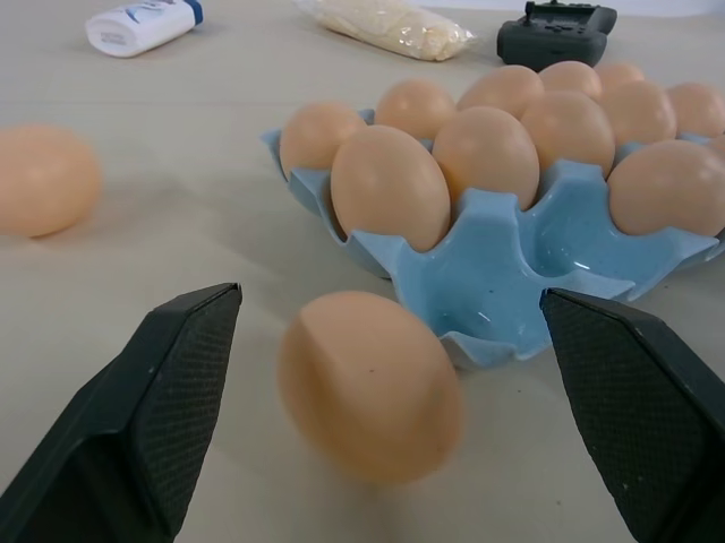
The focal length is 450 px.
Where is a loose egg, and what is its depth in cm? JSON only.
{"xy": [368, 386], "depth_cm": 9.6}
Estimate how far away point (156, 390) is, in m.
0.061
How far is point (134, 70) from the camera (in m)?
0.347
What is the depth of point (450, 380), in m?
0.102
